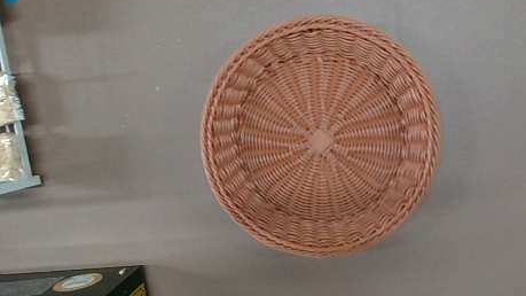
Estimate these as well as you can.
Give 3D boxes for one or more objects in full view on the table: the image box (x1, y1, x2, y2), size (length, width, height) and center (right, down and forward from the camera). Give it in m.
- round wicker basket: [202, 16, 441, 257]; [0.282, 0.280, 0.058]; [0.074, -0.011, 0.567] m

